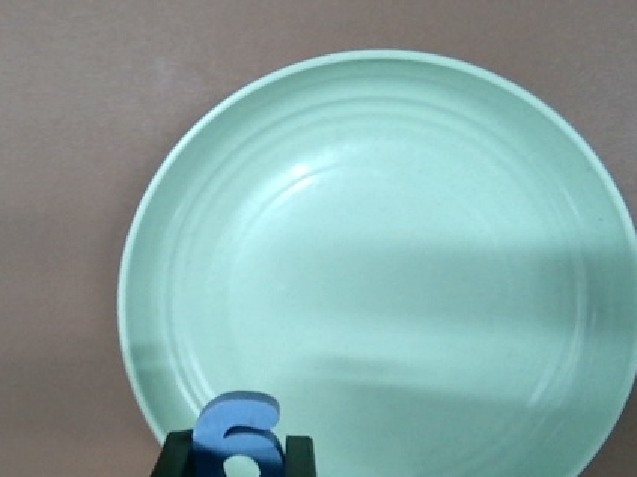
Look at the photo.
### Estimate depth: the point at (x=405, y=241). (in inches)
About 9.6 in.

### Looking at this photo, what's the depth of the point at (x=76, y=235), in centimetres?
About 25.0 cm.

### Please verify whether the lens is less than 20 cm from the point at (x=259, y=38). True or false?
False.

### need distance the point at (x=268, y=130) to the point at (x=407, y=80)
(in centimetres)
About 5.6 cm.

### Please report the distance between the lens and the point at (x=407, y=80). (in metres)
About 0.224 m.

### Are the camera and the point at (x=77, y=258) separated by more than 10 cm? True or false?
True.

